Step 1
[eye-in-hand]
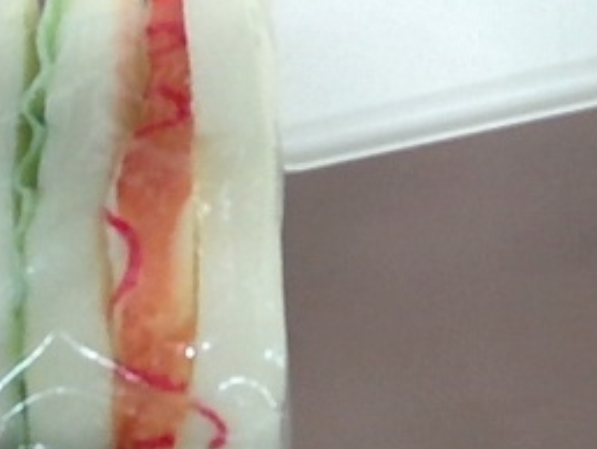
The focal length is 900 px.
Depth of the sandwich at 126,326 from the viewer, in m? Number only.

0.118

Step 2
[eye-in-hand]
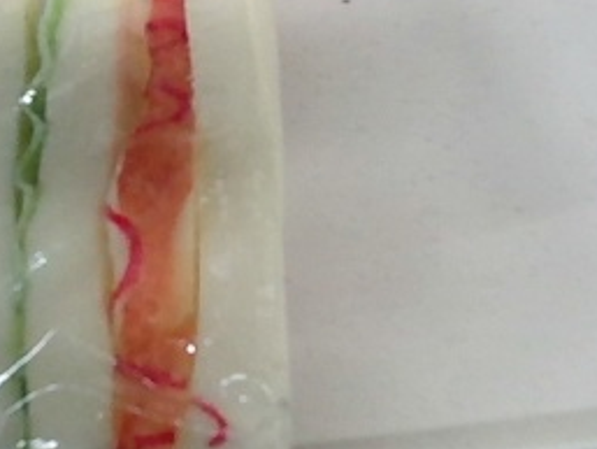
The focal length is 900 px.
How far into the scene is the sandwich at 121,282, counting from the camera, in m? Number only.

0.123

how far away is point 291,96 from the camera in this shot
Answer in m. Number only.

0.210

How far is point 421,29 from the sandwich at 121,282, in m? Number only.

0.111

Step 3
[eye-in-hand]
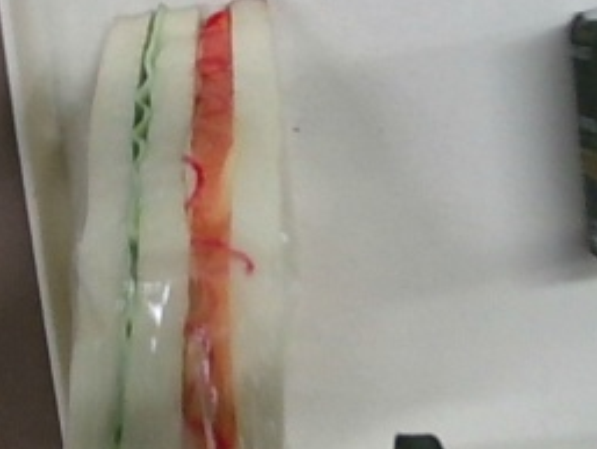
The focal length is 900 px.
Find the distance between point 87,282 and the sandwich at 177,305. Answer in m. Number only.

0.024

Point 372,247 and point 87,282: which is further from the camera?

point 372,247

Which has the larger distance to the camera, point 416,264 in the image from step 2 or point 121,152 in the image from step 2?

point 416,264 in the image from step 2

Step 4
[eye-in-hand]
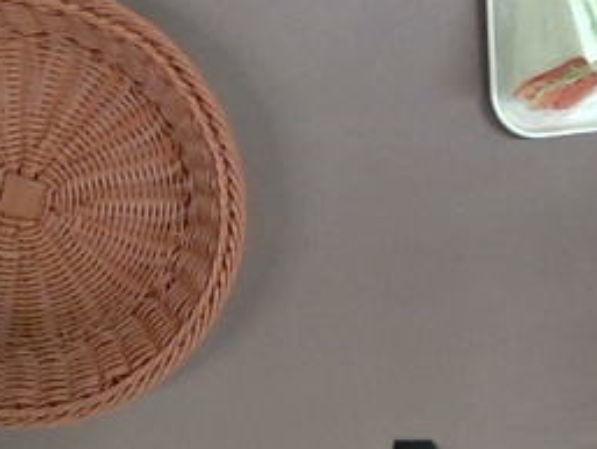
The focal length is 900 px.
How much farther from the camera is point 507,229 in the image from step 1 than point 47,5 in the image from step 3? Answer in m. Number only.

0.162

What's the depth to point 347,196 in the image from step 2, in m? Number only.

0.217

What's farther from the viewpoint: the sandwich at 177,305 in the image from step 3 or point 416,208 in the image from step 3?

point 416,208 in the image from step 3

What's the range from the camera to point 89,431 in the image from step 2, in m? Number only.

0.114

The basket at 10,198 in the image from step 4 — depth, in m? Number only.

0.598

